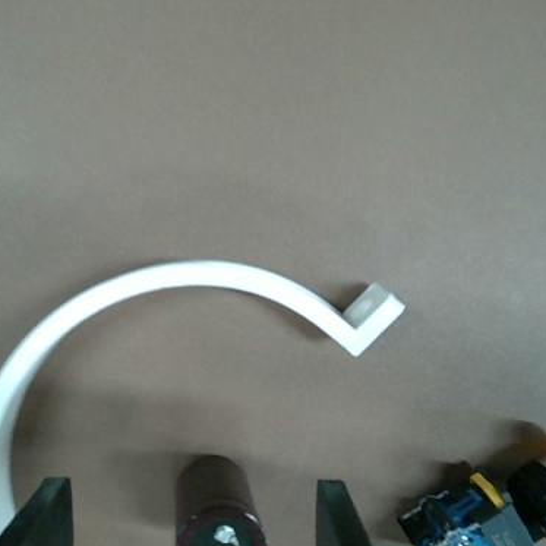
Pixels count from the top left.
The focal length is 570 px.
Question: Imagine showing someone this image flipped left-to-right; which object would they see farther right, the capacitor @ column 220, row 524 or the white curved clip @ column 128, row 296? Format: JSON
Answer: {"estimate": "the white curved clip"}

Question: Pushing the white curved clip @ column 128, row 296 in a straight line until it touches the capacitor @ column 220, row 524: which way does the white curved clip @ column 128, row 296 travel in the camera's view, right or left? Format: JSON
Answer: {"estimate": "right"}

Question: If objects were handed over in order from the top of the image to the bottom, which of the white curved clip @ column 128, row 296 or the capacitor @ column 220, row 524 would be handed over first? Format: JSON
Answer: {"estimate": "the white curved clip"}

